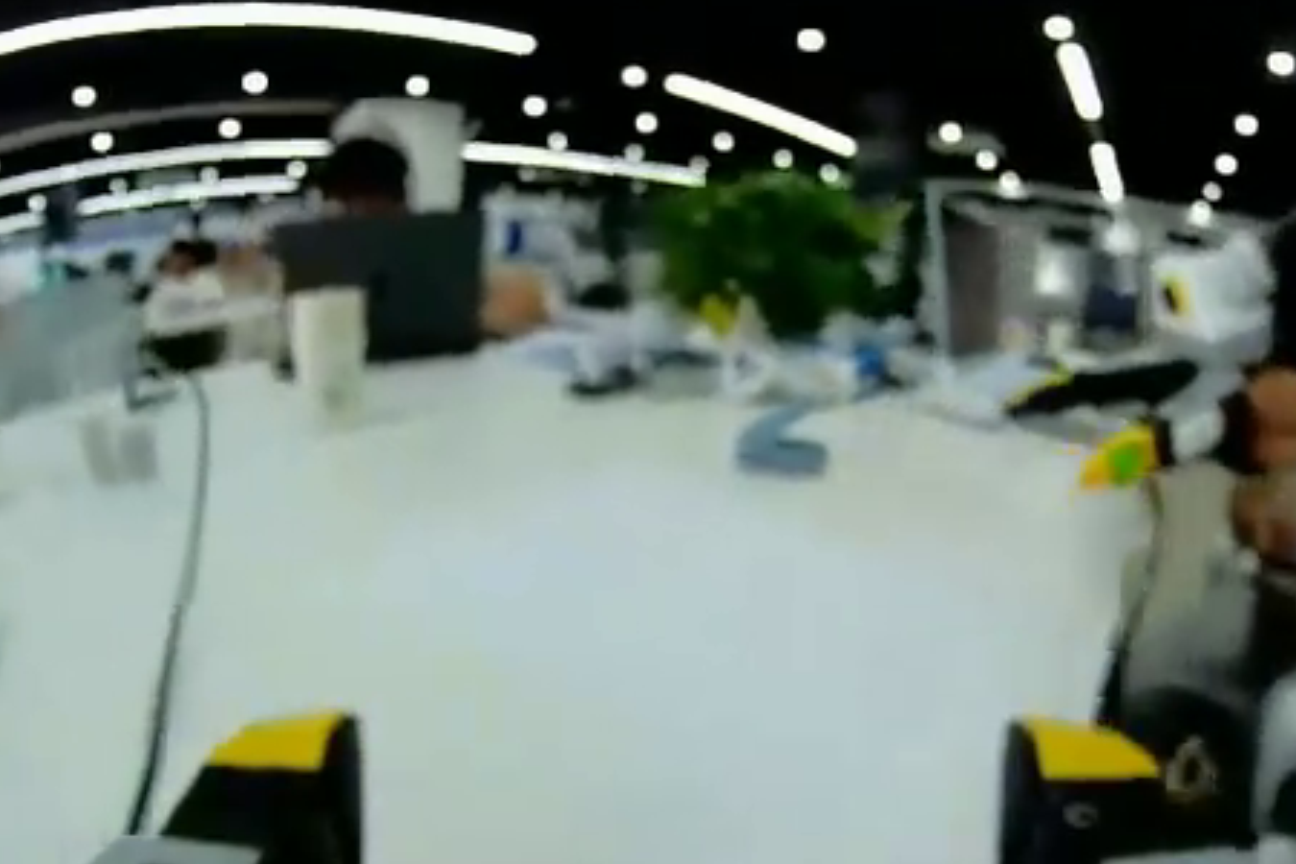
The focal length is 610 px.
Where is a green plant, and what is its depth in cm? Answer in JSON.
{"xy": [779, 240], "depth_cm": 68.3}
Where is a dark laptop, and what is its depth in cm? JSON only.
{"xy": [413, 263], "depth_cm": 79.7}
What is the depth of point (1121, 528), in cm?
36.6
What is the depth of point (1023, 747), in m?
0.090
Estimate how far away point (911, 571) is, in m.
0.317
